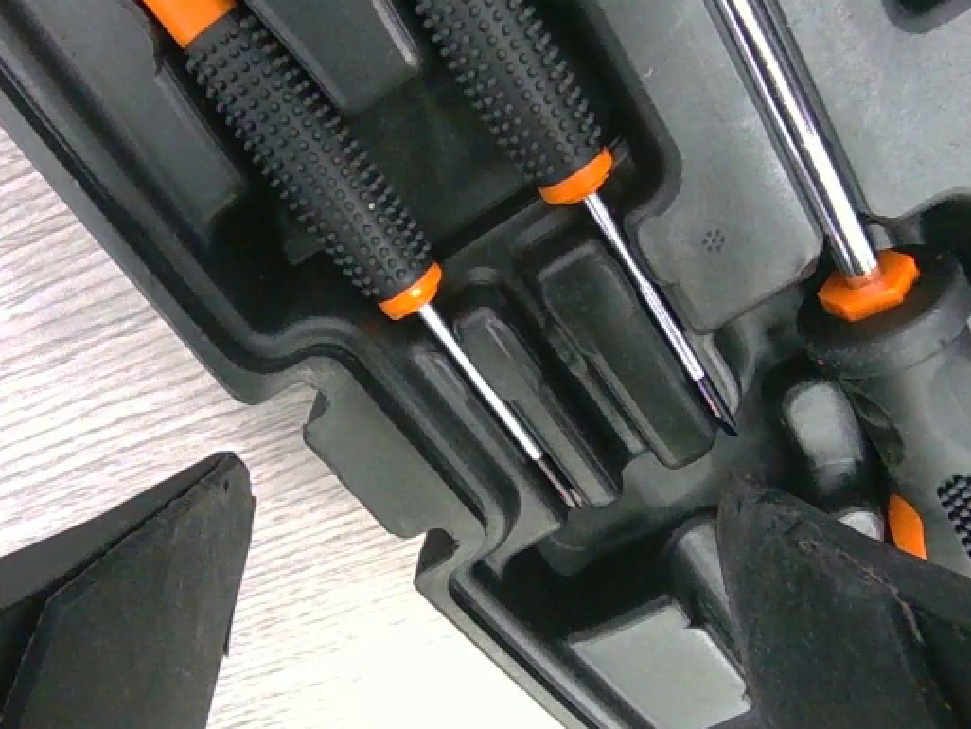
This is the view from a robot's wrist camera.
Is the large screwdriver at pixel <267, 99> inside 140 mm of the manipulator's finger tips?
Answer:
Yes.
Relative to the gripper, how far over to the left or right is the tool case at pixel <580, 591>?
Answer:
0.019 m right to line up with the tool case at pixel <580, 591>.
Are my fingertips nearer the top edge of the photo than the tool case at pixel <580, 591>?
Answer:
Yes.
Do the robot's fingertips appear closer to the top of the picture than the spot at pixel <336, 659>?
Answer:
Yes.
